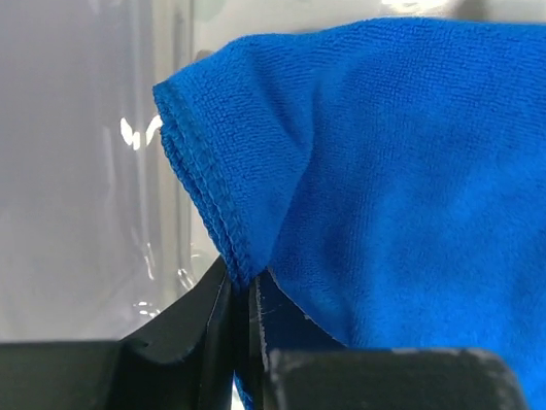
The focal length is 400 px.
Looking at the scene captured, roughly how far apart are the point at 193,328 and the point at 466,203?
0.332 ft

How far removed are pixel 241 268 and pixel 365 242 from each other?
2.05 inches

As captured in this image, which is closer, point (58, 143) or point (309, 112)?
point (309, 112)

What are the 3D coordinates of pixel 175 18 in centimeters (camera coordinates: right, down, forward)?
(-4.0, -7.8, 16.3)

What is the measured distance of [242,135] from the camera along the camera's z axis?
0.388 feet

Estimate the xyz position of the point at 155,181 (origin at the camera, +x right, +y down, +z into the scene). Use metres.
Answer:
(-0.060, -0.012, 0.204)

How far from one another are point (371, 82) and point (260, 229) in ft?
0.20

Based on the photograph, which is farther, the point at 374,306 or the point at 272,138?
the point at 374,306

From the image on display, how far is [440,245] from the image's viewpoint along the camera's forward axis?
0.14 meters

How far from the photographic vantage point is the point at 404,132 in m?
0.13

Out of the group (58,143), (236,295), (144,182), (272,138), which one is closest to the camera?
(236,295)

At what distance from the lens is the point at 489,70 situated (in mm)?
119

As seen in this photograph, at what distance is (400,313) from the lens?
15.2 cm

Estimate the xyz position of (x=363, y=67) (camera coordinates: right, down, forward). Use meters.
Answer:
(0.029, -0.045, 0.129)

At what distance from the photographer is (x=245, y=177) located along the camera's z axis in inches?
4.67

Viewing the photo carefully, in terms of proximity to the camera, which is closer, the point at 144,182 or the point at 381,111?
the point at 381,111

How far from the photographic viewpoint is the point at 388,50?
0.13 metres

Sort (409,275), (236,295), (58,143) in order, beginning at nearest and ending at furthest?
(236,295) → (409,275) → (58,143)

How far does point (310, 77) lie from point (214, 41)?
5.4cm

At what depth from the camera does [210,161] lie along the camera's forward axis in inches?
4.46

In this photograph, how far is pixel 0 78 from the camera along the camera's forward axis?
0.514 feet

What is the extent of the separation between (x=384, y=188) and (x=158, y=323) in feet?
0.30

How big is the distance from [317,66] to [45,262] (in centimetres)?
16.7
